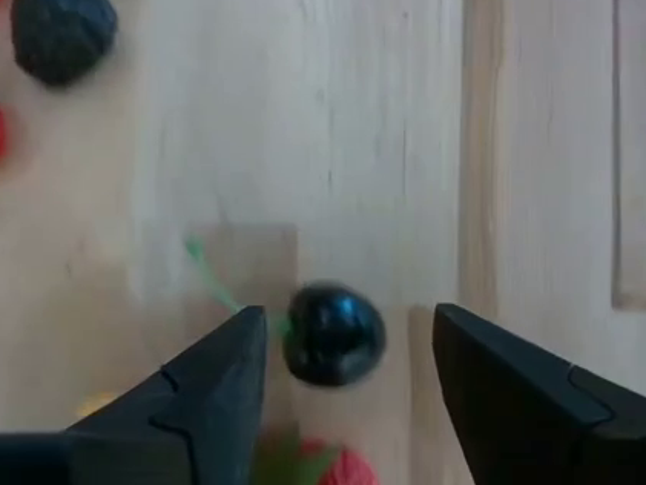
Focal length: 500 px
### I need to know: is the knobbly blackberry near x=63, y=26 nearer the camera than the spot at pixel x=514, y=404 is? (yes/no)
no

